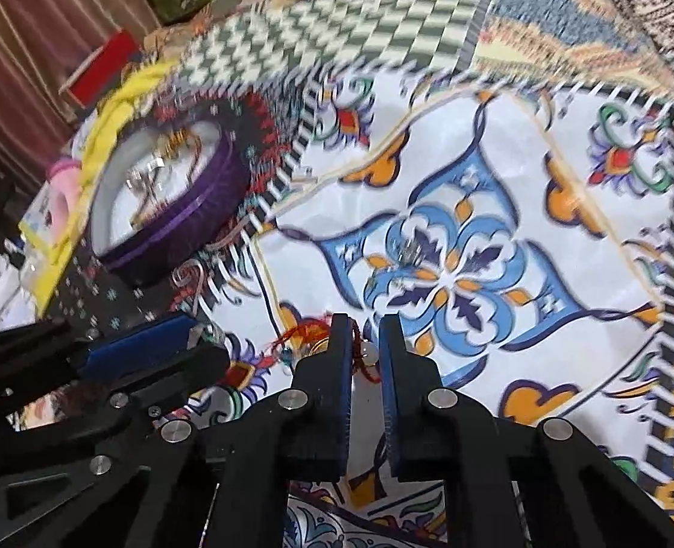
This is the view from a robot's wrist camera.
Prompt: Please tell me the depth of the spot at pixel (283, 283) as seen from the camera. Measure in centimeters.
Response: 16.7cm.

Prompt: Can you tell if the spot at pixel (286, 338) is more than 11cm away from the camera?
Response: Yes.

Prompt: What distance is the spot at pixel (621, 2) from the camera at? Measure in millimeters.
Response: 263mm.

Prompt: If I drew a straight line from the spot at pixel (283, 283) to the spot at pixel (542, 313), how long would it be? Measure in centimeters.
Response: 11.2cm.

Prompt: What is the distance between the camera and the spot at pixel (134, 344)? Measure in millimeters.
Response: 139mm.

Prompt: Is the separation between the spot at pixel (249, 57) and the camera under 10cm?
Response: No.

